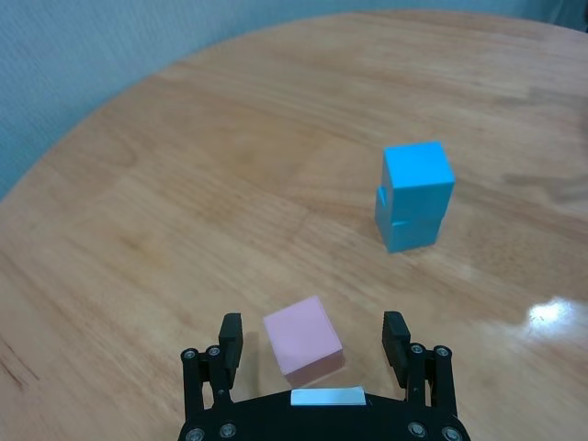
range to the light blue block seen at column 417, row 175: 18.2 cm
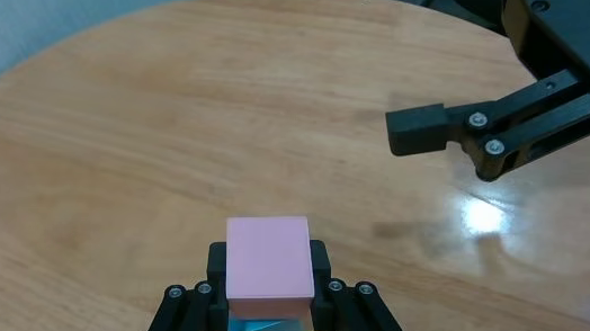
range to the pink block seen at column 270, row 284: 14.4 cm
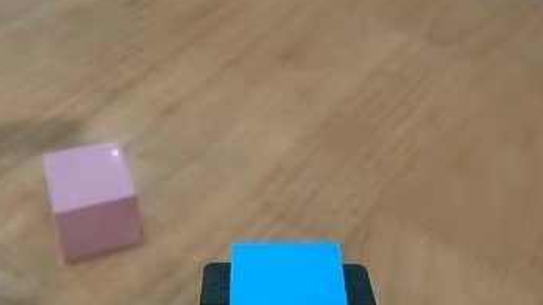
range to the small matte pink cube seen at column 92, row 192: 22.5 cm
